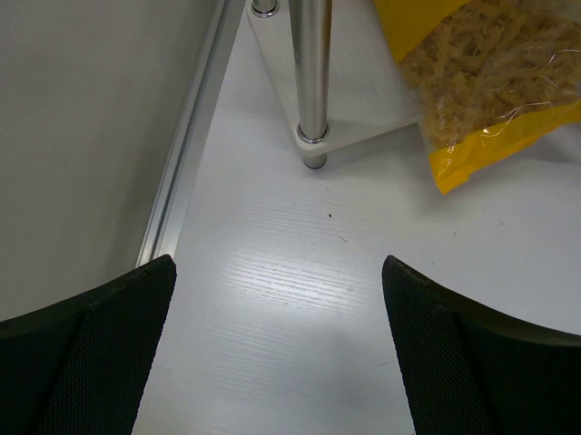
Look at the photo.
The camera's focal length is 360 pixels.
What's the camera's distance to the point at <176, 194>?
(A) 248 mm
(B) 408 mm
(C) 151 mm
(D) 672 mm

B

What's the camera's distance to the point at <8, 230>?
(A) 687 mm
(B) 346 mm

B

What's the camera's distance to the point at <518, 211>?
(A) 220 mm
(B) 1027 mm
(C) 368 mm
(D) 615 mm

C

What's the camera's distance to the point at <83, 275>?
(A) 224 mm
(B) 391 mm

B

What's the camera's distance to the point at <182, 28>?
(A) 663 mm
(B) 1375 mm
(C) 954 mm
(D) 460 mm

D

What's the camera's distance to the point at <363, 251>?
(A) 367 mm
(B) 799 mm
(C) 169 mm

A

